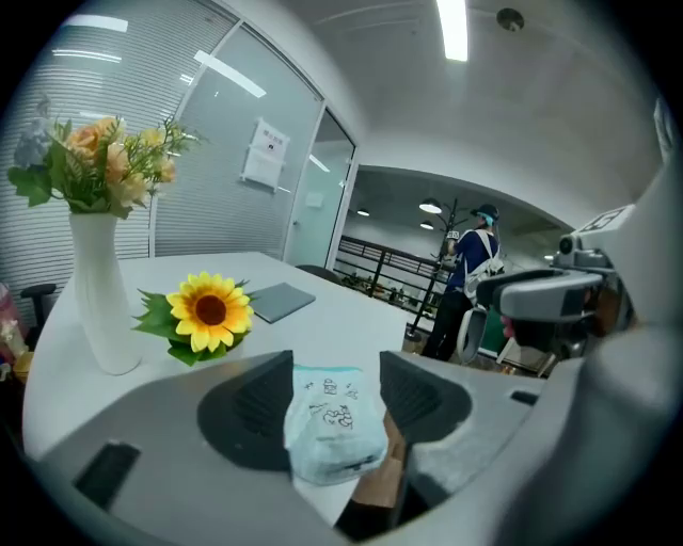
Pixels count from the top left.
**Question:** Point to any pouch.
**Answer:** (329,418)

